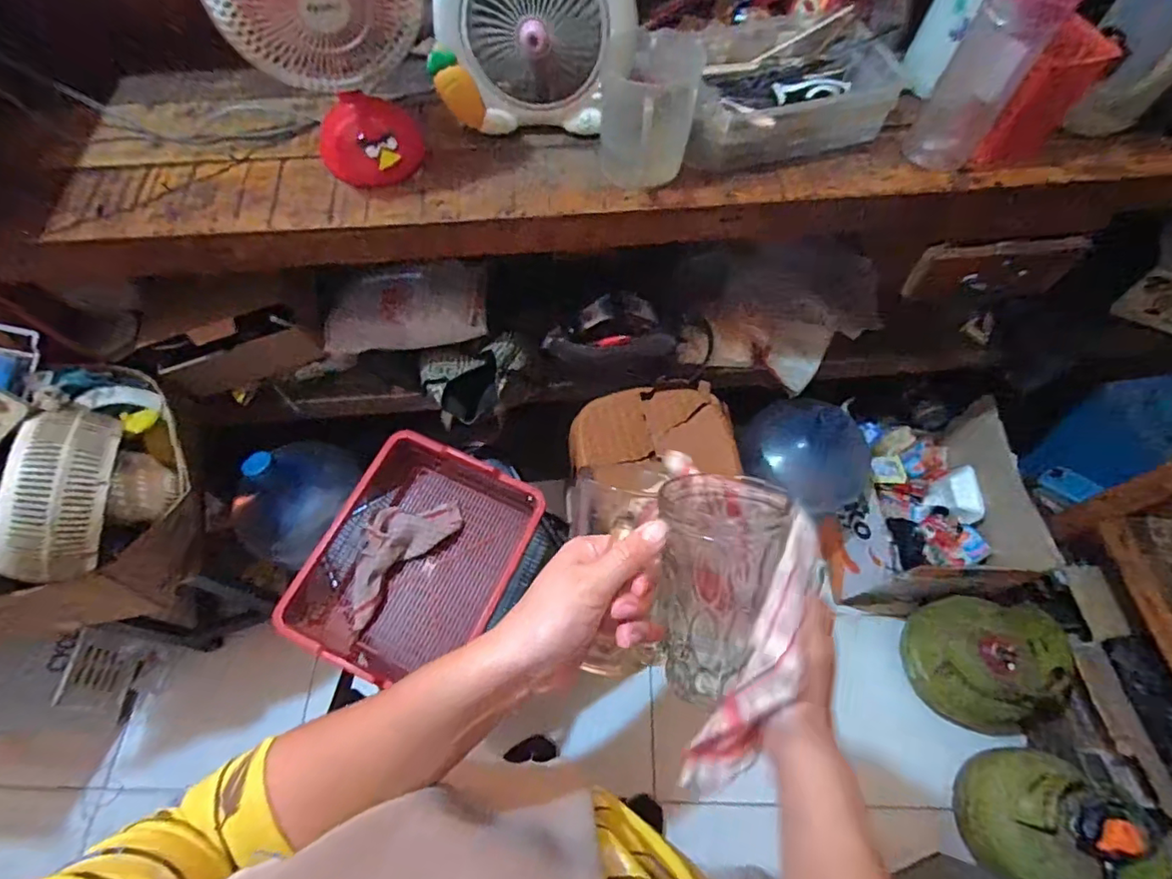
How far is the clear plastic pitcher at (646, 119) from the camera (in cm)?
74.1
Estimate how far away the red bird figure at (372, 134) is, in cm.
77.3
